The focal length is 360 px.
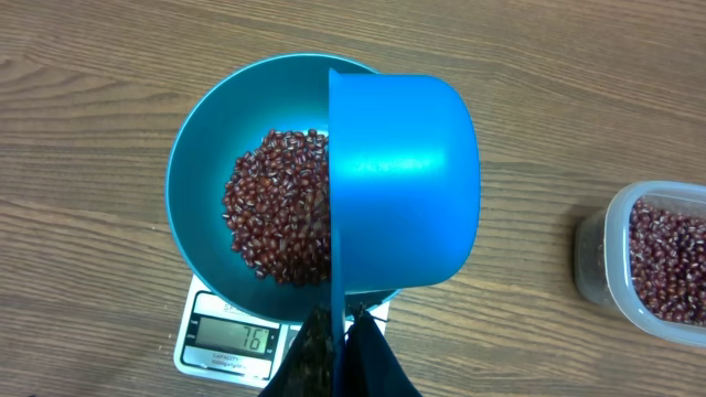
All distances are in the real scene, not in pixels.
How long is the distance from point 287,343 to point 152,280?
0.121 m

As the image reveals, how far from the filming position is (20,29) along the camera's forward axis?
319 millimetres

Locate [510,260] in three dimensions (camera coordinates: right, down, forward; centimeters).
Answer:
(14.4, 5.8, 32.1)

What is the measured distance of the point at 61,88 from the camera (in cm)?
31.2

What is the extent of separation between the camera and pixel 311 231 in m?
0.253

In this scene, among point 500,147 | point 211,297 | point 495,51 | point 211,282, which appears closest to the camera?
point 211,282

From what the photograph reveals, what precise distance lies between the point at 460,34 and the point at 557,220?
208 millimetres

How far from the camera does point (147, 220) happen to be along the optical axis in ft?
0.971

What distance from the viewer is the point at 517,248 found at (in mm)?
324

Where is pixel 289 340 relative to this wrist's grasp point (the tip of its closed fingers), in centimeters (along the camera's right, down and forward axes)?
(-4.6, 7.4, 17.6)

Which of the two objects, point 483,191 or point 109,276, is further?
point 483,191

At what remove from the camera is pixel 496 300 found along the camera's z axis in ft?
1.025

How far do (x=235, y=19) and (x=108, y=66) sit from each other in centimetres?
12.3

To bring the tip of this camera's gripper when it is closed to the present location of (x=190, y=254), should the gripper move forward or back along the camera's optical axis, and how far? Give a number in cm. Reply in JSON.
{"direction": "forward", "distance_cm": 10.5}

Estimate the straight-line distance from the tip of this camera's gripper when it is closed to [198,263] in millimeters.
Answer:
139

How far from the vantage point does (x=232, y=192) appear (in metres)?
0.260

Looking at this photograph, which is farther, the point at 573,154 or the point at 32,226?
the point at 573,154

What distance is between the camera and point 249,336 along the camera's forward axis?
270 millimetres

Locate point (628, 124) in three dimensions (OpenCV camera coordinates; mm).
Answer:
(287, -75, 365)

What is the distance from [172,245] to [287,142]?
12.9 centimetres

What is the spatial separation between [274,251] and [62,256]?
0.181 metres

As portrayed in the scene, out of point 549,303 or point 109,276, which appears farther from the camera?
point 549,303

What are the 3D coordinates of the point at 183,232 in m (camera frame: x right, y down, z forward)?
(-0.096, 0.020, 0.206)

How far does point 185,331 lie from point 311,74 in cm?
20.9

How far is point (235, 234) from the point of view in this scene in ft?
0.819

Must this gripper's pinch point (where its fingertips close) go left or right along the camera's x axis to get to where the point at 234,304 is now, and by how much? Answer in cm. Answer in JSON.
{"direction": "left", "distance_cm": 6.3}

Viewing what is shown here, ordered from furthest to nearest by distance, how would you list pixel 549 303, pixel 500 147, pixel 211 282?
pixel 500 147 → pixel 549 303 → pixel 211 282
